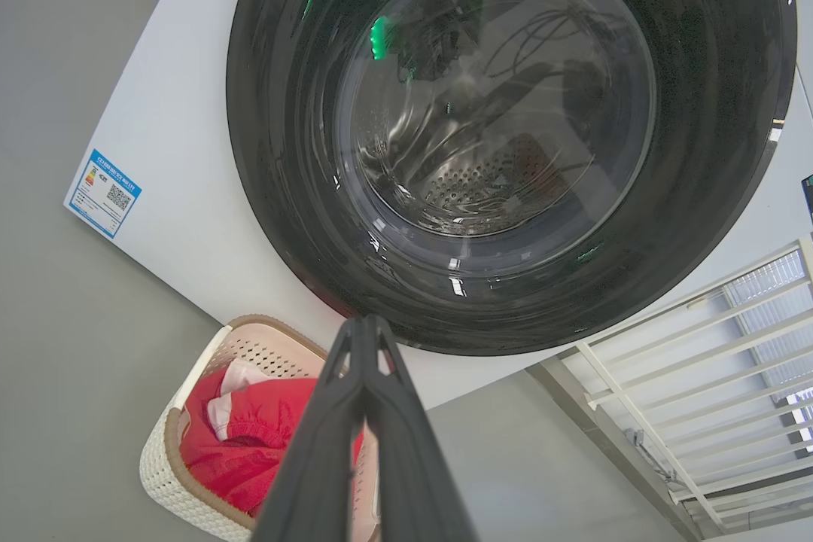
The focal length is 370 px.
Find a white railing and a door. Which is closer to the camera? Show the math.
White railing: pixel (744, 339), depth ≈ 126.0 cm
Door: pixel (286, 211), depth ≈ 37.8 cm
Compare the depths: 37.8 < 126.0
Closer: door
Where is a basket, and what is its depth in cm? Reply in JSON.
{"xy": [168, 471], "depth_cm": 30.7}
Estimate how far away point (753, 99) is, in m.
0.262
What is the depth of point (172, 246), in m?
0.471
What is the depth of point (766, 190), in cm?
32.4
